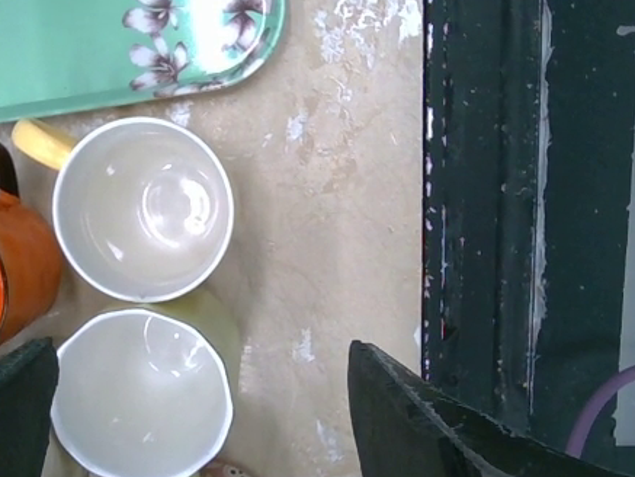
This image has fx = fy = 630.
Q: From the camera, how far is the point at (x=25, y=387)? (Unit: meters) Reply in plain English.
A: In this image, the depth of the point at (x=25, y=387) is roughly 0.115 meters.
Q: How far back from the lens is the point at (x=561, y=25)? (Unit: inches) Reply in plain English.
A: The point at (x=561, y=25) has a depth from the camera of 14.0 inches.
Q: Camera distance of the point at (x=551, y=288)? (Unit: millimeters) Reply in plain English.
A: From the viewpoint of this photo, the point at (x=551, y=288) is 373 millimeters away.
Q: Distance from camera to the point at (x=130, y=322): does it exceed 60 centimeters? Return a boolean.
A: false
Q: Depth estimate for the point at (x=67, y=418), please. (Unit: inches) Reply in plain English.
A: Measured from the camera, the point at (x=67, y=418) is 10.4 inches away.
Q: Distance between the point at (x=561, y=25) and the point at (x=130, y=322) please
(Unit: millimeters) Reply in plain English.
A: The distance from the point at (x=561, y=25) to the point at (x=130, y=322) is 276 millimeters.
